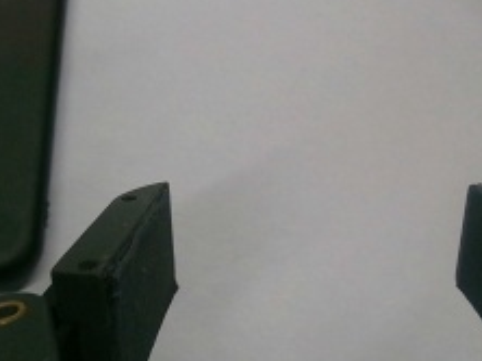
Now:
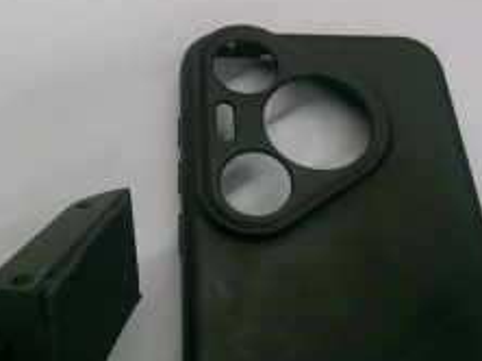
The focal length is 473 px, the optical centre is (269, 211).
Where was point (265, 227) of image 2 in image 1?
out of view
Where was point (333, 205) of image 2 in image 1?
out of view
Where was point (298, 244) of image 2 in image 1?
out of view
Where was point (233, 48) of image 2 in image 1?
out of view
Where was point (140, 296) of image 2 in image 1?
on the gripper
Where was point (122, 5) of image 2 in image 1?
out of view
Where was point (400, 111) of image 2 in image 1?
out of view
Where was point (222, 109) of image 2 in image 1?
out of view
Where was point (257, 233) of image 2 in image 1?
out of view
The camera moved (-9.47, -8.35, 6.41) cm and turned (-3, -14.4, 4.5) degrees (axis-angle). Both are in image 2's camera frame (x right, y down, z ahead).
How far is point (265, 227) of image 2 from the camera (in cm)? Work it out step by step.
Match in image 1: out of view, so can't triangulate
Depth by eye ≈ 11.3 cm
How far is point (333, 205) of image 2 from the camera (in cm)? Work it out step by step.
Match in image 1: out of view, so can't triangulate
Depth by eye ≈ 11.9 cm
